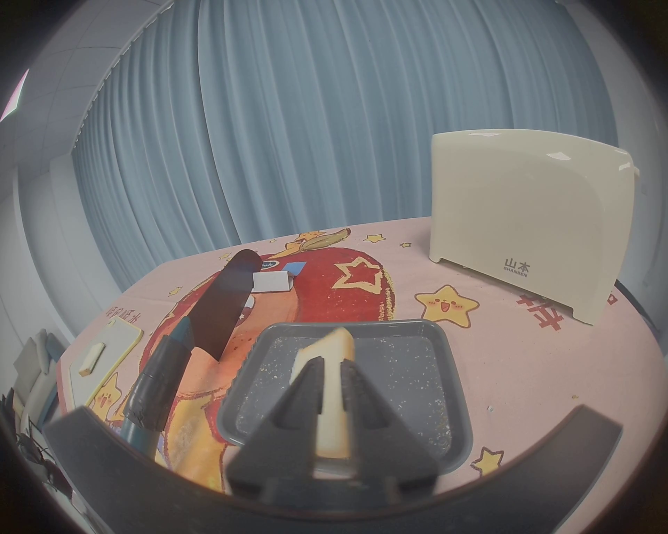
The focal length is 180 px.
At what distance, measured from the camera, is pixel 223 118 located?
70.0 centimetres

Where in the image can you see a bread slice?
(334, 361)

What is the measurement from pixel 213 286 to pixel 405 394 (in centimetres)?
18.2

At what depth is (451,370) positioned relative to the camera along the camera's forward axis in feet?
0.305

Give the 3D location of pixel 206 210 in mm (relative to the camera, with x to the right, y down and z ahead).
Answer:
(-809, -358, 976)

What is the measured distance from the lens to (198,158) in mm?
799

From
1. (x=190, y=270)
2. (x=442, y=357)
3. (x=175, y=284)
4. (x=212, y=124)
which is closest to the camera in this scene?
(x=442, y=357)

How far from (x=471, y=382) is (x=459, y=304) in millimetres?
81

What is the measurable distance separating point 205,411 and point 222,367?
0.148ft

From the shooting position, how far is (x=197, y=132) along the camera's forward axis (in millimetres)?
711

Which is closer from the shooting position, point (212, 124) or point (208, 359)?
point (208, 359)

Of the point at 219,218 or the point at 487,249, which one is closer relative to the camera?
the point at 487,249

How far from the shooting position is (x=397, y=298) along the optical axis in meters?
0.182

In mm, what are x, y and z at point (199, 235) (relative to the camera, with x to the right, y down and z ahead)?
(-959, -224, 1102)

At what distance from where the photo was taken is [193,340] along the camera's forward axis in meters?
0.115

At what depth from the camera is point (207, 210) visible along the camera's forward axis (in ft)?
3.189

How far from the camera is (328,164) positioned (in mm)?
792

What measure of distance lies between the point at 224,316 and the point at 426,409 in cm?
19.0
